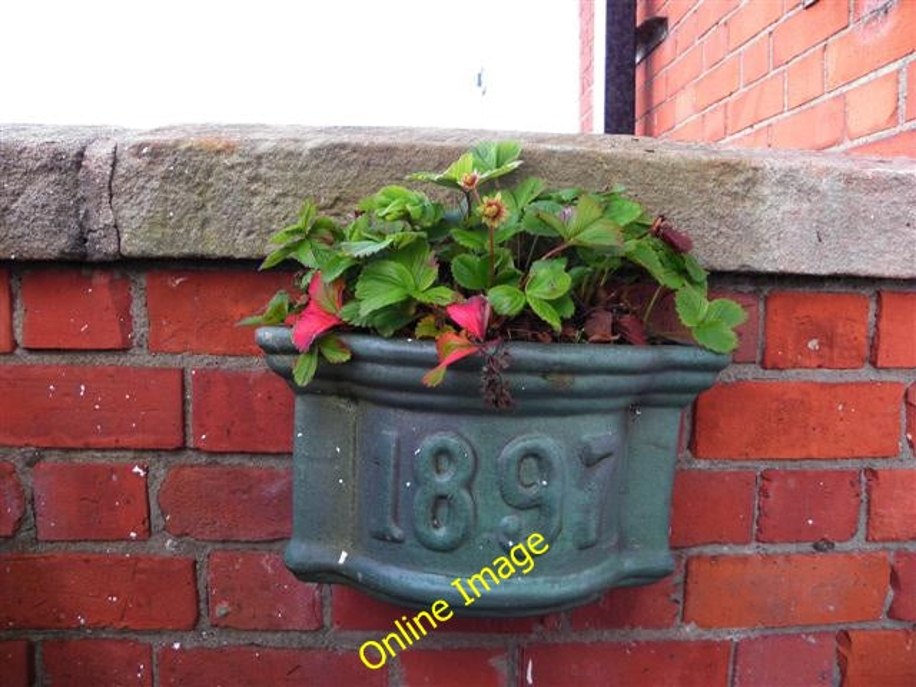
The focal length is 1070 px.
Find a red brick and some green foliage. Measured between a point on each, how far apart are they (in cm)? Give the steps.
Red brick: at (799, 420), depth ≈ 127.9 cm
Green foliage: at (490, 262), depth ≈ 101.9 cm
Difference in the image plane ≈ 41.1 cm
Depth difference = 127.9 − 101.9 = 26.0 cm
Total distance = √(difference in the image plane² + depth difference²) = √(41.1² + 26.0²) = 48.6 cm
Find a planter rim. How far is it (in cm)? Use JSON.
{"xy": [523, 374], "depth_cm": 99.5}
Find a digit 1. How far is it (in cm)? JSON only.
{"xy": [384, 488], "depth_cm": 106.6}
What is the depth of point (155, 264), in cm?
122.3
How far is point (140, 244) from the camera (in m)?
1.18
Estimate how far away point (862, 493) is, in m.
1.30
